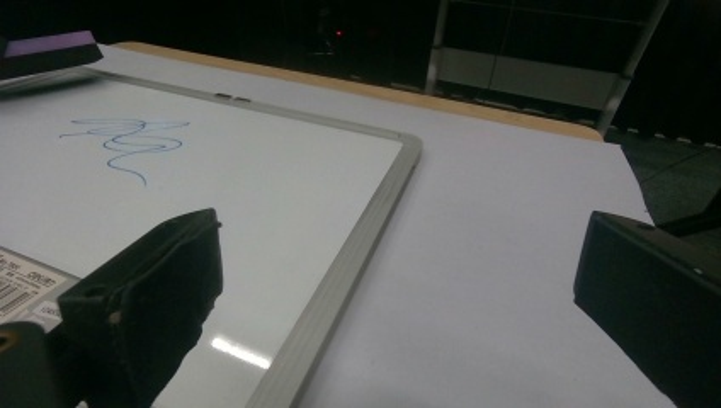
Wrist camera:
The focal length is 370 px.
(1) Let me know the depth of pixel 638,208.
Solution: 294 mm
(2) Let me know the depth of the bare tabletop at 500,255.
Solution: 239 mm
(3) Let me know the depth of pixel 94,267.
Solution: 203 mm
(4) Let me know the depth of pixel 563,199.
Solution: 296 mm
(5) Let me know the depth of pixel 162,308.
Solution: 65 mm
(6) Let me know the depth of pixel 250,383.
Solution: 160 mm
